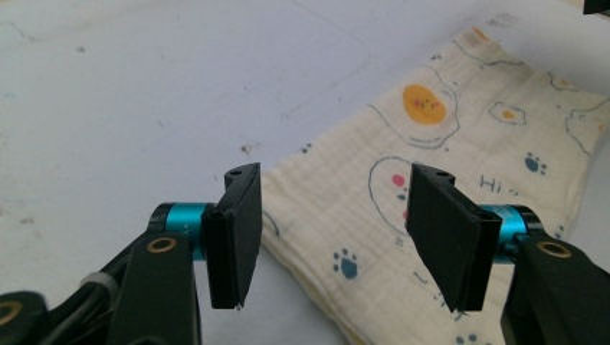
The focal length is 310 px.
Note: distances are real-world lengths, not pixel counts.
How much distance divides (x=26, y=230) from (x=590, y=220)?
327mm

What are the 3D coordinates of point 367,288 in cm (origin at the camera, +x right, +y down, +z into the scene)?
(3.1, 5.8, 15.7)

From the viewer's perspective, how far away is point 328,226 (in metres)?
0.17

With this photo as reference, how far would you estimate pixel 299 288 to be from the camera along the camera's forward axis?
153 mm

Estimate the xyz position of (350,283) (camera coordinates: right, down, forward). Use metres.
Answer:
(0.023, 0.056, 0.157)

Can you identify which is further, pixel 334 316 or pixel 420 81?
pixel 420 81

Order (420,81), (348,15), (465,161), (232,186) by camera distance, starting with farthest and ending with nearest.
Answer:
(348,15) > (420,81) > (465,161) > (232,186)

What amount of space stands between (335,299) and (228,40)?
0.22 meters

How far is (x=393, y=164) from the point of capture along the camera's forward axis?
0.675 feet

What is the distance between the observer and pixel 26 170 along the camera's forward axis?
0.17 meters

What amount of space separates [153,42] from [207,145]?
12.0cm

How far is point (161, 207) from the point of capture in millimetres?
82

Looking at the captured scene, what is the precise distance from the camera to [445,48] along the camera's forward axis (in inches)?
11.11

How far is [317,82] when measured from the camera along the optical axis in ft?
0.81

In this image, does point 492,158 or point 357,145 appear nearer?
point 357,145

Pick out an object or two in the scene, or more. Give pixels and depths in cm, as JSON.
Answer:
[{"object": "cloth", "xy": [432, 144], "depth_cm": 22.2}]

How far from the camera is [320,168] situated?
189 mm

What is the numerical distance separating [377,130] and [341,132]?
2.8cm
